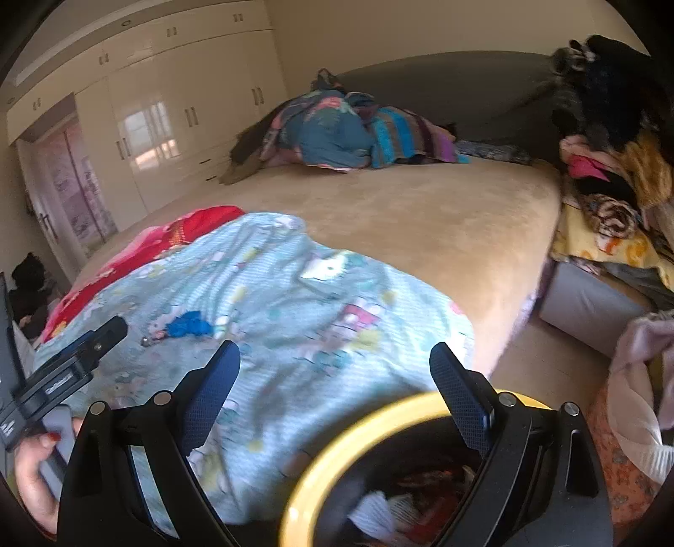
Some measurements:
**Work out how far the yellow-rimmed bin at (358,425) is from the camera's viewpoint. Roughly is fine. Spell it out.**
Twenty centimetres

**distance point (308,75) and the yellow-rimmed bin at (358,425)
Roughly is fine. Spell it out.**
Two hundred ninety-nine centimetres

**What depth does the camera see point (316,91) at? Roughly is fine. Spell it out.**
One hundred thirteen centimetres

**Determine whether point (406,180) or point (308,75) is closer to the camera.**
Point (406,180)

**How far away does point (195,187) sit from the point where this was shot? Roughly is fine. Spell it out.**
Two hundred forty centimetres

